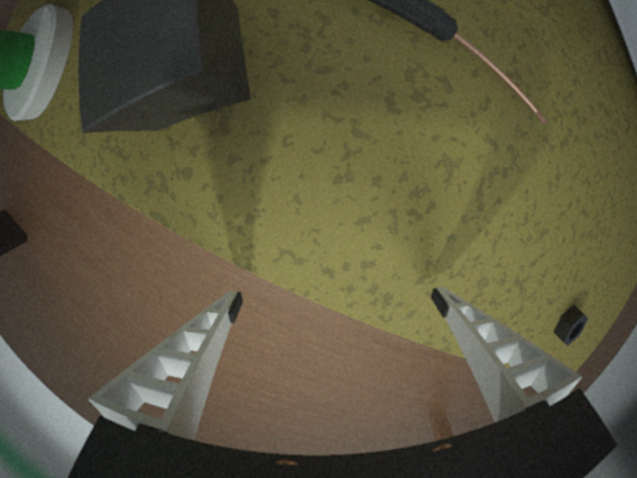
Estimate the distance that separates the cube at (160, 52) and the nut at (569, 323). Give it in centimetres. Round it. 30 centimetres.
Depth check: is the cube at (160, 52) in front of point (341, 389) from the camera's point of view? Yep.
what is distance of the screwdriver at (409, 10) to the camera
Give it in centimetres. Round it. 7 centimetres.
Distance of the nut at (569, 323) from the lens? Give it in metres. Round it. 0.13 metres.
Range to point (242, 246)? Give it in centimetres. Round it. 12 centimetres.
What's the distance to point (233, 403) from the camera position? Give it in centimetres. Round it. 119 centimetres.
